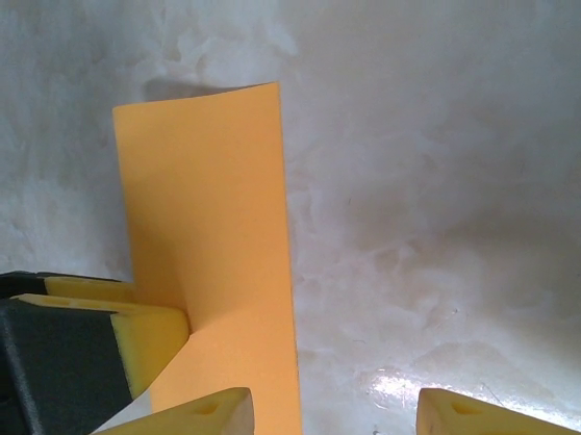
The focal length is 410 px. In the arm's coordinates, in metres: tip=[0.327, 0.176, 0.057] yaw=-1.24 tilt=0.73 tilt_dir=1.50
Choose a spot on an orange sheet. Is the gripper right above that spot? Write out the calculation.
Orange sheet: at (202, 169)
Where the gripper would land: (428, 344)
Error right in the picture ≈ -0.108 m
Error up in the picture ≈ 0.055 m
Picture right, in the arm's axes = (cos(yaw), sin(yaw)) = (cos(-1.24), sin(-1.24)) = (0.325, -0.946)
Picture up, in the arm's axes = (-sin(yaw), cos(yaw)) = (0.946, 0.325)
Move = error right · picture right + error up · picture up = -0.108 · (0.325, -0.946) + 0.055 · (0.946, 0.325) = (0.017, 0.120) m
New position = tip + move = (0.327, 0.176) + (0.017, 0.120) = (0.344, 0.296) m
Distance to move = √(0.017² + 0.120²) = 0.121 m
Lined up (within 0.02 m)? 0.121 ≥ 0.02, so no
